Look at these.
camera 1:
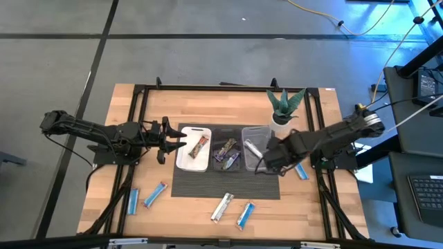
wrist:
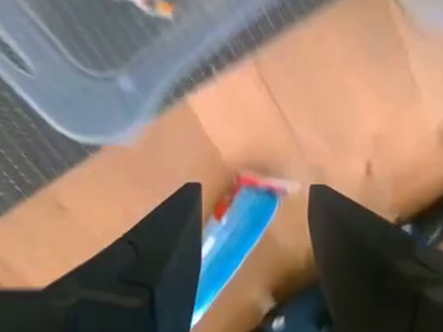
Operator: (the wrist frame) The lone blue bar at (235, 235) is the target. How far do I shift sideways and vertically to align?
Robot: 0.4 centimeters left and 9.4 centimeters down to line up with the lone blue bar at (235, 235).
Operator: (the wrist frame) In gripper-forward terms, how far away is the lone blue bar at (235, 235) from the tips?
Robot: Approx. 12.0 centimeters.
